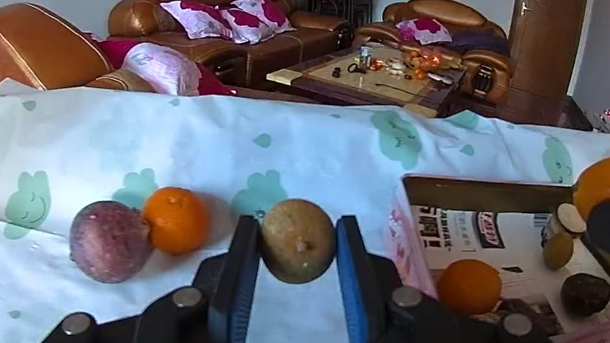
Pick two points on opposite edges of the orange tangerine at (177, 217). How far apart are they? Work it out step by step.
Physical size ≈ 4.5 cm
Edges: (168, 186), (188, 253)
Size in pixels = √((188 - 168)² + (253 - 186)²) = 70 px
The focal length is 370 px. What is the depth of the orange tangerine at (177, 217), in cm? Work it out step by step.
Distance = focal length · physical size / size in pixels = 370 · 4.5 / 70 = 23.8 cm
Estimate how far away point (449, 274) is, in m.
0.191
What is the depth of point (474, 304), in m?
0.175
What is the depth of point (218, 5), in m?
2.786
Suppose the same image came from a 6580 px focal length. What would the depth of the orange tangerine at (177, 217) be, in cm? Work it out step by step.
Distance = focal length · physical size / size in pixels = 6580 · 4.5 / 70 = 423.0 cm
